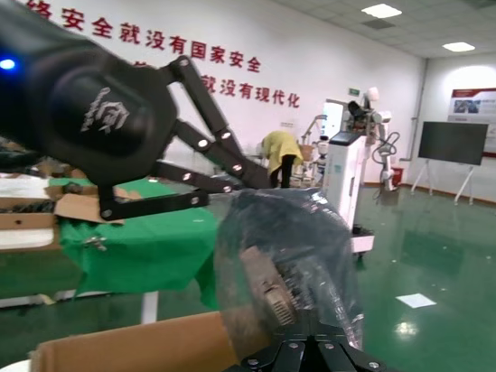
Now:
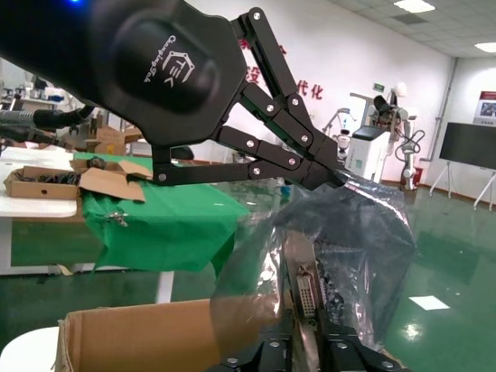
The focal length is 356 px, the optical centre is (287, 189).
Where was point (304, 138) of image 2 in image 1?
[237, 167]
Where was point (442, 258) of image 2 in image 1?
[427, 255]
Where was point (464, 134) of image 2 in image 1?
[440, 132]
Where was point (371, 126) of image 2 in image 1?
[347, 132]
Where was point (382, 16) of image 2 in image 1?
[352, 23]
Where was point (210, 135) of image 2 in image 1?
[148, 172]
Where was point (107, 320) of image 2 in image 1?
[80, 348]
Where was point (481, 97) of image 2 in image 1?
[454, 95]
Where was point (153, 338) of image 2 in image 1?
[127, 360]
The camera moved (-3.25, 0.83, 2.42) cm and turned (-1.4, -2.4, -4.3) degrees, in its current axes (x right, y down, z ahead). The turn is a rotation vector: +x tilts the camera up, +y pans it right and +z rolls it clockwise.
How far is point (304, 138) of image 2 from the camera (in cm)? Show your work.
Match in image 1: (237, 167)
Lens distortion: small
Without the rotation = (237, 167) rotated by (1.4, 2.4, 4.3) degrees = (254, 155)
Disparity in x = 254 - 304 = -50 px
Pixels from centre = 254 - 287 = -33 px
Depth = (focal length * move right - pixels from centre * move ahead) / disparity = (356 * (-3.25) - (-33) * 2.42) / (-50) = (-1157 - (-79.86)) / (-50) = -1077.14 / (-50) = 21.5 cm
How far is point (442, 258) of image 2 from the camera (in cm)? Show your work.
Match in image 1: (427, 255)
Lens distortion: small
Without the rotation = (427, 255) rotated by (1.4, 2.4, 4.3) degrees = (439, 258)
Disparity in x = 439 - 442 = -3 px, too small to triangulate
Estimated depth ≈ 379.7 cm
